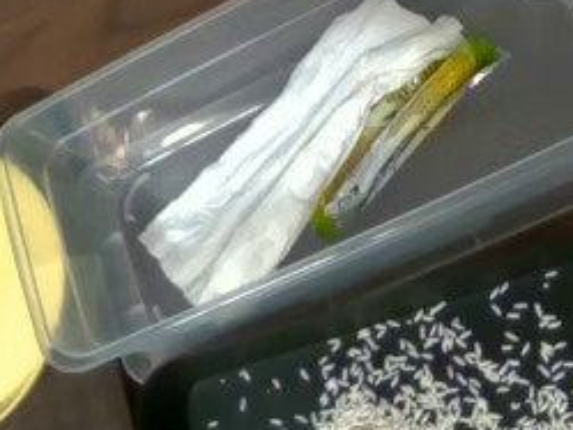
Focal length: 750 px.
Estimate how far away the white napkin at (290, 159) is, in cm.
40.5
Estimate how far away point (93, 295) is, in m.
0.387
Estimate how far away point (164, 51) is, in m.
0.376
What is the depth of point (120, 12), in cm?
49.7
